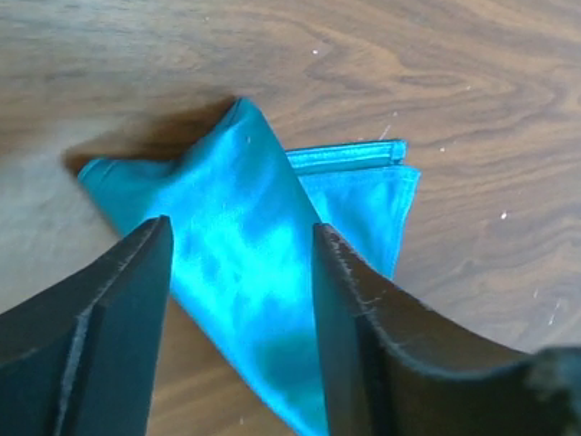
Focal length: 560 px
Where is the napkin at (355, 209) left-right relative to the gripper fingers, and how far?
Right: 2.0 inches

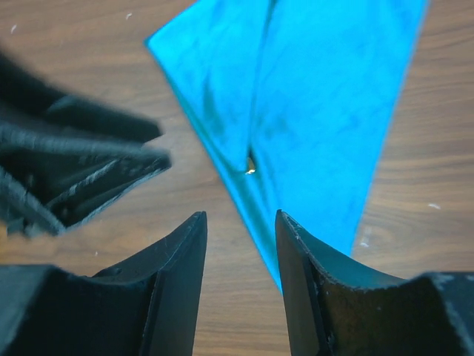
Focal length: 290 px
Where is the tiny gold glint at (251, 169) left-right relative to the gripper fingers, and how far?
Right: 0.5 inches

